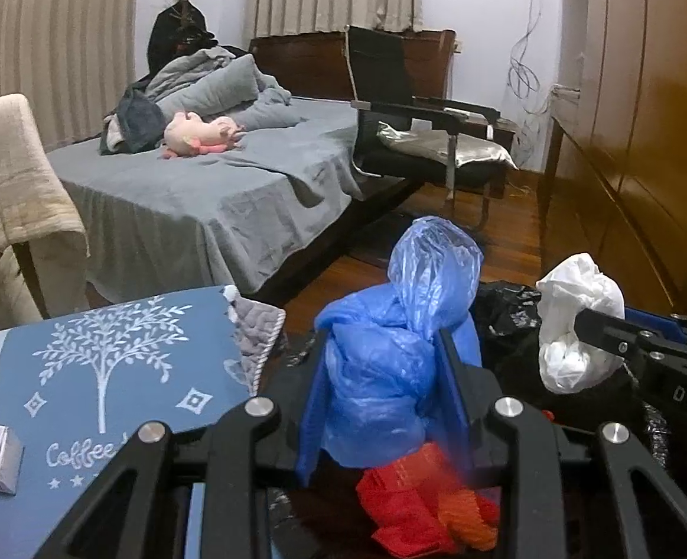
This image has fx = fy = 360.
Query: Is the black-lined trash bin at pixel (506, 295) less than 50 cm away from where the picture was taken?
a) Yes b) No
Result: a
Query: Which one's further back, the grey bed at pixel (216, 194) or pixel (513, 90)?
a) pixel (513, 90) b) the grey bed at pixel (216, 194)
Result: a
Query: Depth reading at the tree-print mat at pixel (104, 367)?
a) 64.5 cm b) 14.5 cm c) 30.6 cm
Result: c
Query: From this vantage point, how far off is the crumpled blue plastic bag at pixel (404, 337)?
a) 6.4 cm b) 11.0 cm
Result: b
